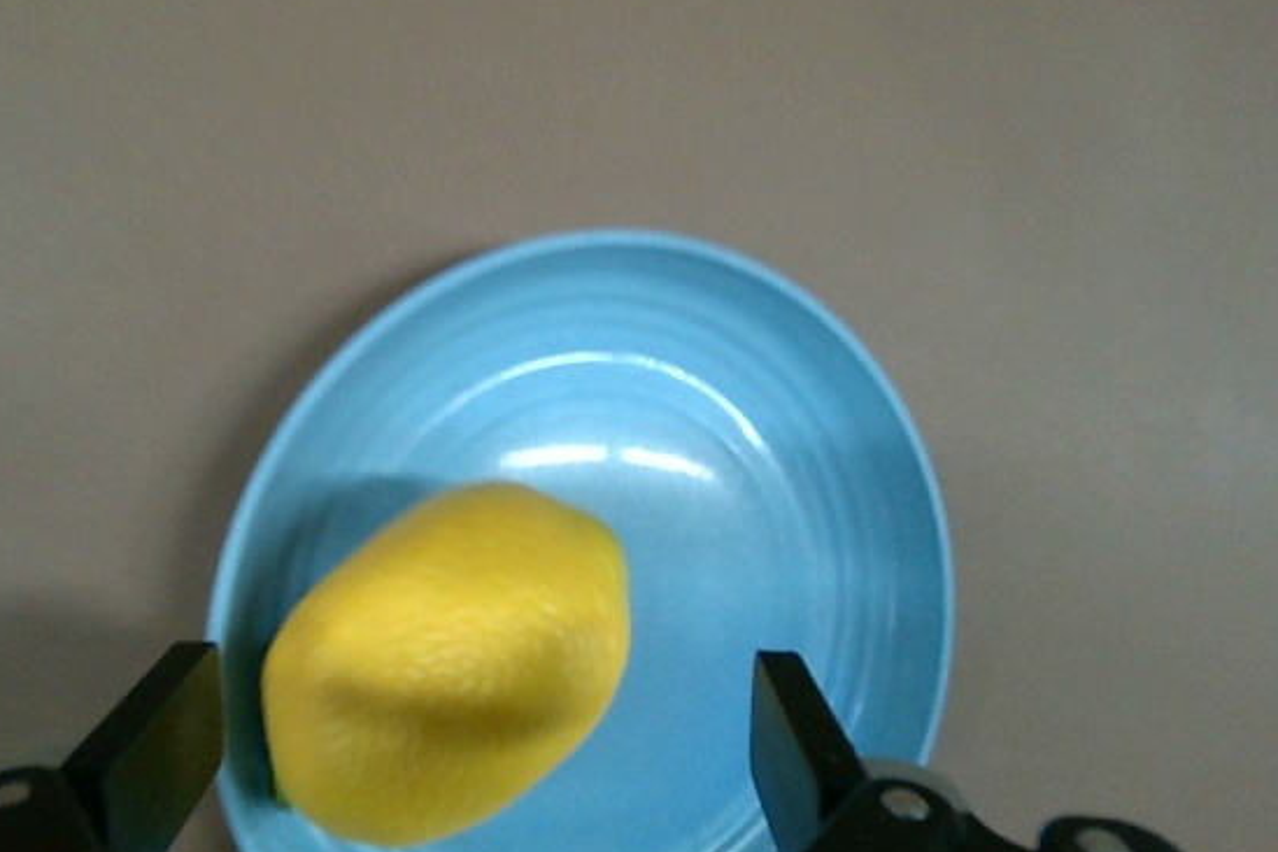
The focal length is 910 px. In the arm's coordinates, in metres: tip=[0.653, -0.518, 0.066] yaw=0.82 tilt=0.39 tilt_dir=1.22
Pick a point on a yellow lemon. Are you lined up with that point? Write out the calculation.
Yellow lemon: at (450, 659)
Where the gripper would land: (481, 686)
Error right in the image ≈ -0.006 m
Error up in the image ≈ 0.004 m
Image right, in the arm's axes = (cos(yaw), sin(yaw)) = (cos(0.82), sin(0.82)) = (0.682, 0.731)
Image up, in the arm's axes = (-sin(yaw), cos(yaw)) = (-0.731, 0.682)
Move = error right × image right + error up × image up = -0.006 × (0.682, 0.731) + 0.004 × (-0.731, 0.682) = (-0.007, -0.002) m
Target = tip + move = (0.653, -0.518) + (-0.007, -0.002) = (0.646, -0.520) m
Length of the move = √((-0.007)² + (-0.002)²) = 0.007 m
Lined up (within 0.02 m)? 0.007 < 0.02, so yes
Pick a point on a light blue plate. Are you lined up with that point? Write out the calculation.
Light blue plate: at (820, 485)
Where the gripper would land: (481, 686)
Error right in the image ≈ 0.116 m
Error up in the image ≈ 0.027 m
Image right, in the arm's axes = (cos(yaw), sin(yaw)) = (cos(0.82), sin(0.82)) = (0.682, 0.731)
Image up, in the arm's axes = (-sin(yaw), cos(yaw)) = (-0.731, 0.682)
Move = error right × image right + error up × image up = 0.116 × (0.682, 0.731) + 0.027 × (-0.731, 0.682) = (0.059, 0.103) m
Target = tip + move = (0.653, -0.518) + (0.059, 0.103) = (0.712, -0.415) m
Length of the move = √(0.059² + 0.103²) = 0.119 m
Lined up (within 0.02 m)? 0.119 ≥ 0.02, so no
